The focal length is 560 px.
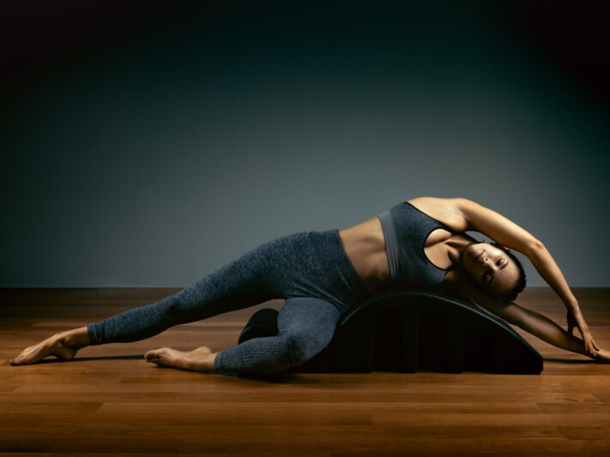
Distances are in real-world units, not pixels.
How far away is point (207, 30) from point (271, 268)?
264cm

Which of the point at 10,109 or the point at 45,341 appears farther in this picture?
the point at 10,109

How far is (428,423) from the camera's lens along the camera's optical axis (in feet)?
6.01

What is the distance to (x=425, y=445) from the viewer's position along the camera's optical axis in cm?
167

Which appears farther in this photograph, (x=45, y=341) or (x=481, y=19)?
(x=481, y=19)

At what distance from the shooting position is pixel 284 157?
14.4 ft

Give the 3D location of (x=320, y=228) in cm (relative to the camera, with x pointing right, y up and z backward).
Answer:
(12, 0, -444)

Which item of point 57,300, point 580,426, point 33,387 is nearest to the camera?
point 580,426

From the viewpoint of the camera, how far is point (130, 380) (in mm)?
2275

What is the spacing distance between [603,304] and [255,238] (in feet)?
8.37

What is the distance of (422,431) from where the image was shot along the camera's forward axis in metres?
1.76

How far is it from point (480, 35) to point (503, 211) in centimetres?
136

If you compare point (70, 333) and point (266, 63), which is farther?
point (266, 63)

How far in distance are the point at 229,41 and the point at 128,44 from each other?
2.55 ft

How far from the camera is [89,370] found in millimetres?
2407

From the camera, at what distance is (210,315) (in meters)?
2.45

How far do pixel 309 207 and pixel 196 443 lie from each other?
9.41ft

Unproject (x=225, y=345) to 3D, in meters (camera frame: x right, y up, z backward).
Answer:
(-0.40, -0.59, -2.83)

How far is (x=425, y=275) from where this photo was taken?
2.33 meters

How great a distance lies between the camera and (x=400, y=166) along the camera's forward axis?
14.4 feet

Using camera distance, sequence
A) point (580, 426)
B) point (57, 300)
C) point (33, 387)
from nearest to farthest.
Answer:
point (580, 426) → point (33, 387) → point (57, 300)

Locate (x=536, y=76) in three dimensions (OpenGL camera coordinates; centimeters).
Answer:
(179, 117, -432)

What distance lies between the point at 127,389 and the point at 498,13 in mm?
3758
